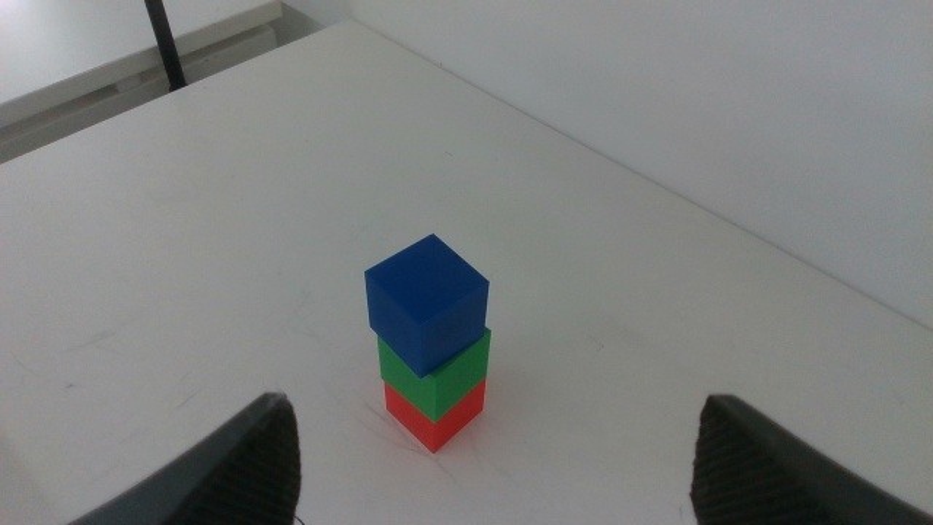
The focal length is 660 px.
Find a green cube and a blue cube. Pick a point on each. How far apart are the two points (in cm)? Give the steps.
Green cube: pixel (435, 391), depth ≈ 39.8 cm
Blue cube: pixel (426, 289), depth ≈ 37.1 cm
Offset across the image ≈ 6.3 cm
Depth offset = 39.8 − 37.1 = 2.7 cm
Straight-line distance = √(offset across the image² + depth offset²) = √(6.3² + 2.7²) = 6.9 cm
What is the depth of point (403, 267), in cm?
38.0
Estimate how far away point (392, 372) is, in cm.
42.3
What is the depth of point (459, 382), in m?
0.421
